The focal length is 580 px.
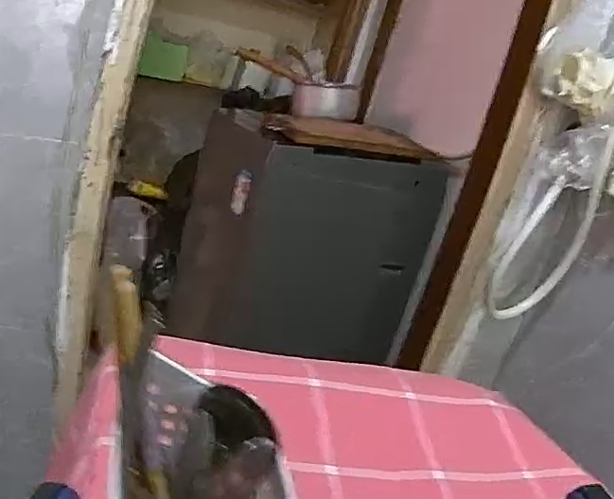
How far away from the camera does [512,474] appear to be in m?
0.506

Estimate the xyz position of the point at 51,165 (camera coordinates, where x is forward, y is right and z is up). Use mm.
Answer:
(760, -357, 125)

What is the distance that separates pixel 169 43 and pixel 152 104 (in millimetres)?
257

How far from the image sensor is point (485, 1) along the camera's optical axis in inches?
56.70

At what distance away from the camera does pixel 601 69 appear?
2.778ft

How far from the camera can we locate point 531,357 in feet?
3.546

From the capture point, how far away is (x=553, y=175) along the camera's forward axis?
2.949 ft

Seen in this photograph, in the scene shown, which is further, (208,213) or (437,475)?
(208,213)

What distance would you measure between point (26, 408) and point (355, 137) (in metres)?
0.959

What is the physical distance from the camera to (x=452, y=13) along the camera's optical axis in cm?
159.0

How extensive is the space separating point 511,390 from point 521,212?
1.232 ft

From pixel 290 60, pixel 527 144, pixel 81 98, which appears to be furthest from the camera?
pixel 290 60

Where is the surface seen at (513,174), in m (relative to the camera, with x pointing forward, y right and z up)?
(1.025, 0.378, 0.145)

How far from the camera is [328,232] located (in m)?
1.367

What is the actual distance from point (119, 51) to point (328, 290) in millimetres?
840

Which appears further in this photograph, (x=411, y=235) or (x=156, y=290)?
(x=156, y=290)

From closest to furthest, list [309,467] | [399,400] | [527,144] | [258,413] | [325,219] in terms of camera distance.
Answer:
[258,413] → [309,467] → [399,400] → [527,144] → [325,219]

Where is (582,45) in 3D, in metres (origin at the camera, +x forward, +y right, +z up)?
(0.889, 0.469, 0.367)

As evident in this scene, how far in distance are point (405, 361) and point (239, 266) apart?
1.410 feet

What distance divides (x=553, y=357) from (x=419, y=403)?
57.5 cm

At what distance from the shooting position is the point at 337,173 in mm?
1317

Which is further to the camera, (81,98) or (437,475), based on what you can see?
(81,98)

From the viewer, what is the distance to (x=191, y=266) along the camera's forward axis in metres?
1.643
